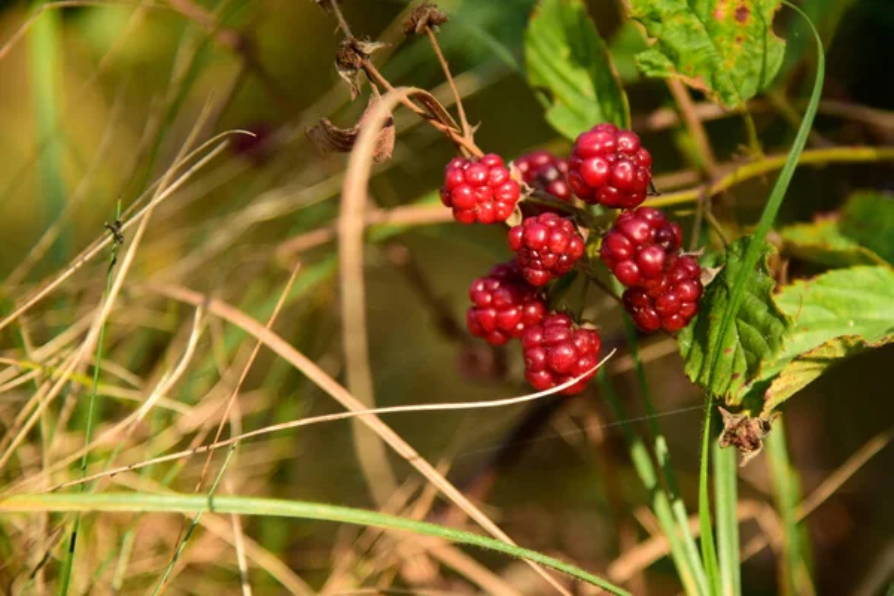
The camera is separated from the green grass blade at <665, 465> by 243 mm.
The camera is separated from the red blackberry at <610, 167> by 218 mm.
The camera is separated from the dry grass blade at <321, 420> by 246 mm.
